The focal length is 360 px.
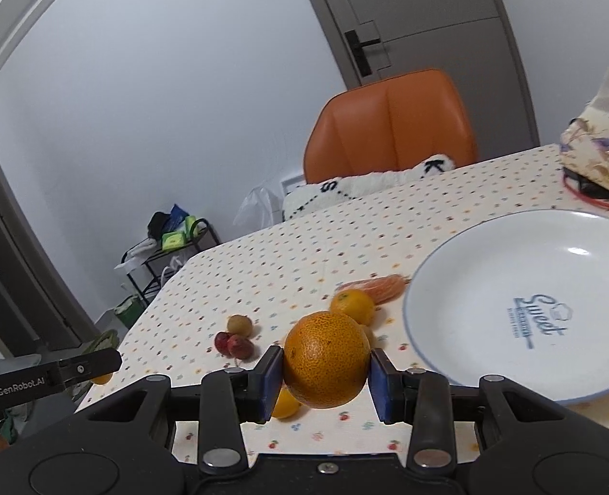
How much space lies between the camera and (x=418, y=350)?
0.208 meters

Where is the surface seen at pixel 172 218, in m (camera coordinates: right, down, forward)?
(-0.770, -0.174, 1.993)

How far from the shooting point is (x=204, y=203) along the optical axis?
2042 millimetres

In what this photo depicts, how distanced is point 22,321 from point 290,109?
3104mm

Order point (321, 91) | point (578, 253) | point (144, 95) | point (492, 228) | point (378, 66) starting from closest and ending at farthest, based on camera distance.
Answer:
point (578, 253) < point (492, 228) < point (378, 66) < point (321, 91) < point (144, 95)

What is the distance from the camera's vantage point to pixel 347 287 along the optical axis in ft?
1.092

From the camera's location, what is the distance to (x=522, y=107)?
4.832 ft

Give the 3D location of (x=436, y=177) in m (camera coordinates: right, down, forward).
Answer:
(0.210, -0.115, 0.545)

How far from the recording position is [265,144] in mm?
1823

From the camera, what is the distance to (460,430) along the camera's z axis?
0.588 feet

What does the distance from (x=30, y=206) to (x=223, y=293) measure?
273.6 centimetres

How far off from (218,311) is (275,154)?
1.507 m

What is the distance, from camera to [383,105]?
854mm

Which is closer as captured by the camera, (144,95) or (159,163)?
(144,95)

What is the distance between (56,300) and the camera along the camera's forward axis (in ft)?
7.905

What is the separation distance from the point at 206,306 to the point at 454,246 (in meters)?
0.335

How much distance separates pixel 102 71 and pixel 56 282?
5.320 feet

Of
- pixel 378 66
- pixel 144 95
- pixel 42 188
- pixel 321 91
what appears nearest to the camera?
pixel 378 66

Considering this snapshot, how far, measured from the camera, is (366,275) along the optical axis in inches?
15.01

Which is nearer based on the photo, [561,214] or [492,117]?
[561,214]

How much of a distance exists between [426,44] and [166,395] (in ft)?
5.888

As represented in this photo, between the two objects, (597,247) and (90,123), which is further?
(90,123)

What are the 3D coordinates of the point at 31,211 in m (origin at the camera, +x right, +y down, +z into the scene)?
(-2.179, -0.321, 2.231)
